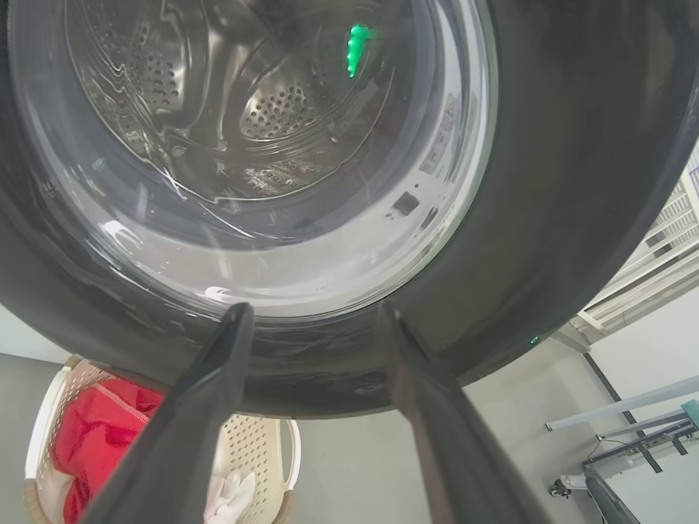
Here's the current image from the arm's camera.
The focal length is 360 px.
**How far is the spot at 308,496 to the spot at 24,372? (in cm)**
Close to 49.4 centimeters.

**Out of the spot at 276,506 and the spot at 308,496, which one is the farther away?**
the spot at 308,496

**How far does the spot at 5,324 lie from the point of view of this shot? (in cm)**
The depth is 30.5 centimeters.

**does the spot at 346,449 sit closer to the lens than the spot at 24,372 does
Answer yes or no.**
No.

**What's the z-distance of the spot at 18,331 from the camera? (in cm)**
Close to 31.6 centimeters.

